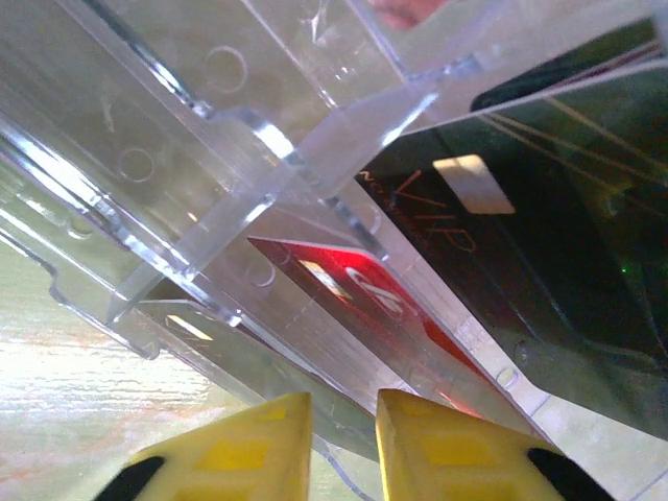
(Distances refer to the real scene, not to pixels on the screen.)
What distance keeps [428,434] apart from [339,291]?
0.030 metres

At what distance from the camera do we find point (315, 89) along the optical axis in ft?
0.379

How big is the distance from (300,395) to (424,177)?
52mm

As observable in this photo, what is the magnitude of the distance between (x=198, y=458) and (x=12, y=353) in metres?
0.080

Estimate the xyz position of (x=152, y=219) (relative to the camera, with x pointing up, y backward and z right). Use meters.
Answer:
(0.009, -0.111, -0.051)

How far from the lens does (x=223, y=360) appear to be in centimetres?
12.9

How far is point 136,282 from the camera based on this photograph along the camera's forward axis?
0.114 meters

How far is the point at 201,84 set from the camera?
10.6 cm

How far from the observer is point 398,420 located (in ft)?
0.245

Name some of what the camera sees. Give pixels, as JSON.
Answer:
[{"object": "credit cards", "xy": [553, 262]}]

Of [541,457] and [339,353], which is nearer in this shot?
[541,457]

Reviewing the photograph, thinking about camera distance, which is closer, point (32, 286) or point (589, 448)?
point (32, 286)

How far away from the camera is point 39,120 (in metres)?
0.097

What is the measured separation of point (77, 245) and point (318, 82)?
0.260 ft

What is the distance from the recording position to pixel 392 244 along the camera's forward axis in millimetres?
135

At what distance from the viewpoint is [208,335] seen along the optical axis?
12.5 centimetres

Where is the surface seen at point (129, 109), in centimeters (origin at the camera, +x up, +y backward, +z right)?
(3.6, -10.2, -5.3)
